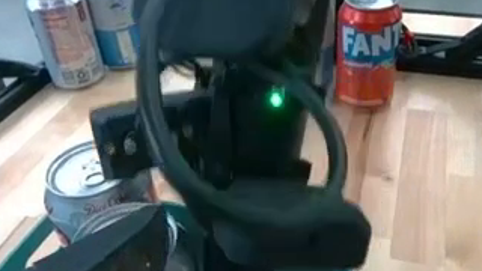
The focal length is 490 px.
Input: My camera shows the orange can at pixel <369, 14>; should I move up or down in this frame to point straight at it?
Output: Up
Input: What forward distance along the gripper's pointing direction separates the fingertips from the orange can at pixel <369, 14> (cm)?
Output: 39.7 centimeters
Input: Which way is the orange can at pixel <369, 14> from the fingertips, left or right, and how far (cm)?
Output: Right by 6.8 centimeters
